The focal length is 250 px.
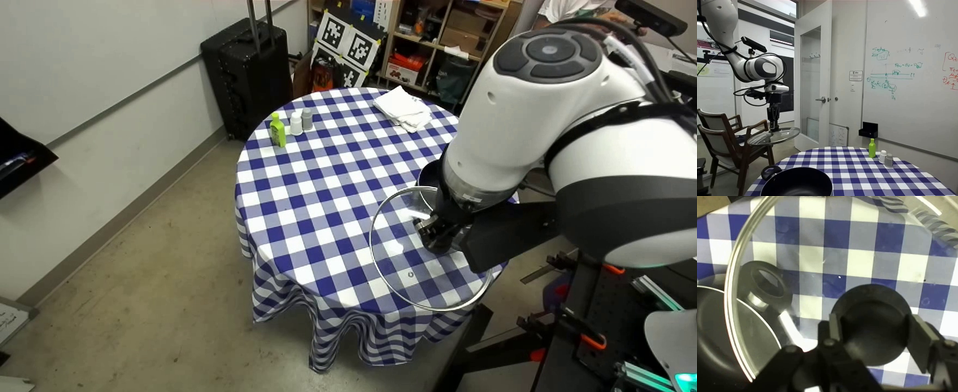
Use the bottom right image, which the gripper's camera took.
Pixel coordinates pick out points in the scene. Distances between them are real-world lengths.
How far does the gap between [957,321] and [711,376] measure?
47.4cm

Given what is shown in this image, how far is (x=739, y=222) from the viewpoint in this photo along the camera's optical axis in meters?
0.41

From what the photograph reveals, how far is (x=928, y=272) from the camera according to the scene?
0.38 m

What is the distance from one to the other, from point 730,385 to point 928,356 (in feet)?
1.53

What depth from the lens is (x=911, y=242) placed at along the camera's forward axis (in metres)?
0.37

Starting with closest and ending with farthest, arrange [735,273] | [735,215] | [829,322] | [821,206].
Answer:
[829,322]
[735,273]
[821,206]
[735,215]

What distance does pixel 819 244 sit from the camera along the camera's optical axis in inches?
15.73

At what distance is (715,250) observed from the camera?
17.19 inches

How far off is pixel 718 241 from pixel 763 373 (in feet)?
1.28

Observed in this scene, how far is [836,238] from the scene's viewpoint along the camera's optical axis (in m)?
0.39

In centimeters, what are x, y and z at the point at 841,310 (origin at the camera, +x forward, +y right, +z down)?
(16.7, 1.0, 1.1)

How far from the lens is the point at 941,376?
10.7 centimetres

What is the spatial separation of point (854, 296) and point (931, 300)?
0.891 feet

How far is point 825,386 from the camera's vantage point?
0.12 meters

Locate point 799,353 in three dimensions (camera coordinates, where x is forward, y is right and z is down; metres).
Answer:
(0.115, -0.013, 0.028)

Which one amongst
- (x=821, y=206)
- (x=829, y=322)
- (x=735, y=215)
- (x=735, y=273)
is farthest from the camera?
(x=735, y=215)

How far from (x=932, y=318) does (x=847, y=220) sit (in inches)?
8.28

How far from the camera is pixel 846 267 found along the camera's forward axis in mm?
403

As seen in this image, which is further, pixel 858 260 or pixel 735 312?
pixel 858 260

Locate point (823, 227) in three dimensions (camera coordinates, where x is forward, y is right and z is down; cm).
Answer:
(39.0, -0.7, -10.3)

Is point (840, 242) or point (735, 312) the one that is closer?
point (735, 312)

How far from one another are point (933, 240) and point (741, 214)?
30.4 centimetres

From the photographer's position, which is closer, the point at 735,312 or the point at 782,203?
the point at 735,312
